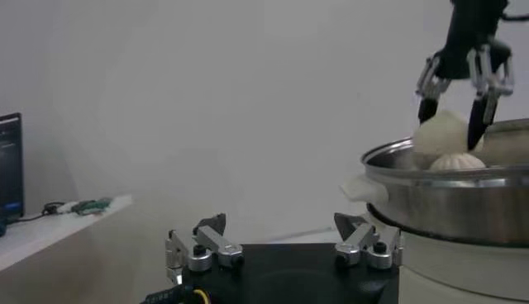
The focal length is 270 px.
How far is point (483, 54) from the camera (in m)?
0.304
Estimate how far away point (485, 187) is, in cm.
23.8
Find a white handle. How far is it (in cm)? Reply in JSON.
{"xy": [362, 189], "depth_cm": 33.9}
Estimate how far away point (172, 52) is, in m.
0.685
